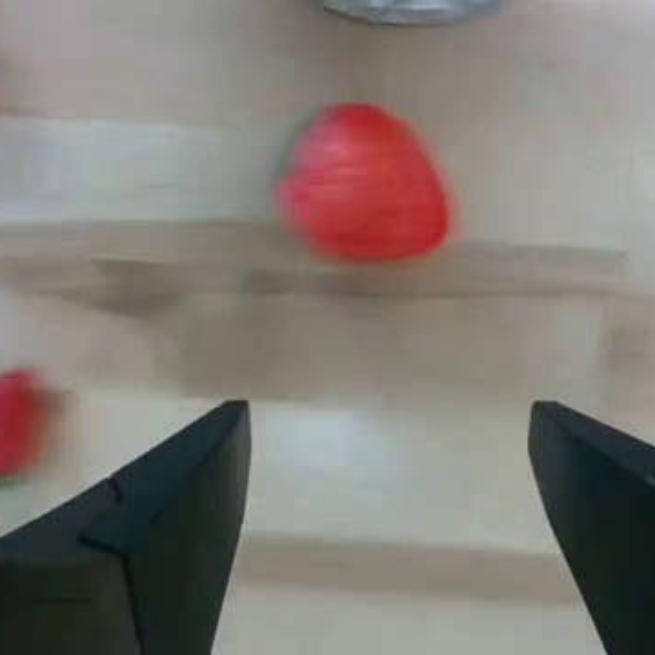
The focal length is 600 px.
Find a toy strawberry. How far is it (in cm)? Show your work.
Position in the image: (362, 184)
Edges: (362, 102), (362, 261)
Apparent size = 261 - 102 = 159 px
True size ≈ 4.3 cm
Distance = focal length × true size / apparent size = 600 × 4.3 / 159 = 16.2 cm
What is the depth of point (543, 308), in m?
0.191
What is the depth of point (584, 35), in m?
0.184
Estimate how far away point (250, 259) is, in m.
0.193
